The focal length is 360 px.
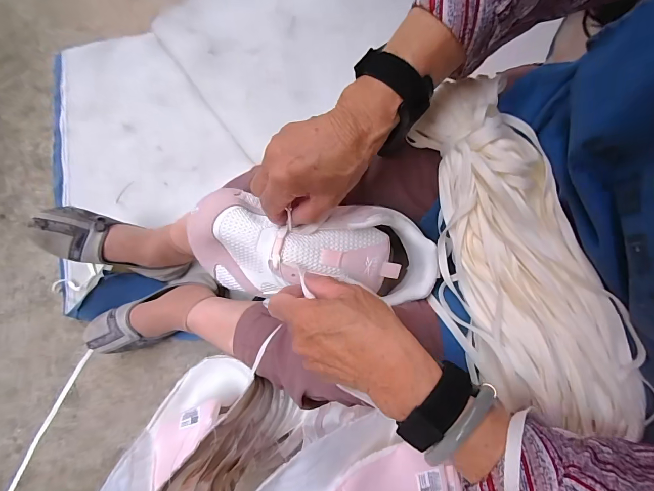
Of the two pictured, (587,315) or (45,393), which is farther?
(45,393)

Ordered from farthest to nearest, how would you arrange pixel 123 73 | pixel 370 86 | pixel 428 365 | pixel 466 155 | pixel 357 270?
pixel 123 73
pixel 357 270
pixel 466 155
pixel 370 86
pixel 428 365

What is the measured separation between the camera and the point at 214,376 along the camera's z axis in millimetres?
525

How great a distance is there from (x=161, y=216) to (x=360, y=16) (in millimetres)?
658

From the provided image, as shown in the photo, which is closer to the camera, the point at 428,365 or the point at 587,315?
the point at 428,365

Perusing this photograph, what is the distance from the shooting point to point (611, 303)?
0.28 m

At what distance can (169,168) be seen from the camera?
2.570ft

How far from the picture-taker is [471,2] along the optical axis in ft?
0.79

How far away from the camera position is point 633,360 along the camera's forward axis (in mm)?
276

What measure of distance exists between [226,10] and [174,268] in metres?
0.61

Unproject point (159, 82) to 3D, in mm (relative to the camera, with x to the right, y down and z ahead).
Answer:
(-363, -356, 827)

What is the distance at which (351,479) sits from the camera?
1.030 feet

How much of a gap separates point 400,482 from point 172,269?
1.698 feet

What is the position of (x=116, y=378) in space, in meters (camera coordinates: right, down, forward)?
(-0.390, 0.250, 0.698)

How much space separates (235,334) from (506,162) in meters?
0.39

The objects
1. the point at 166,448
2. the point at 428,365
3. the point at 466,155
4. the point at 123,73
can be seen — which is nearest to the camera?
the point at 428,365

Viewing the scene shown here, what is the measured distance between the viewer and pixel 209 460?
0.40m

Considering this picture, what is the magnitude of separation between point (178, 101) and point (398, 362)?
794mm

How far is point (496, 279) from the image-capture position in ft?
1.01

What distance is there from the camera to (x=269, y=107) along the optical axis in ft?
2.73

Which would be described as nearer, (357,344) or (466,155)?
(357,344)

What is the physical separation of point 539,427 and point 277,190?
0.824 ft

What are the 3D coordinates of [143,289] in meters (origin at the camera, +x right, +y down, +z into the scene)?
(-0.334, 0.083, 0.685)
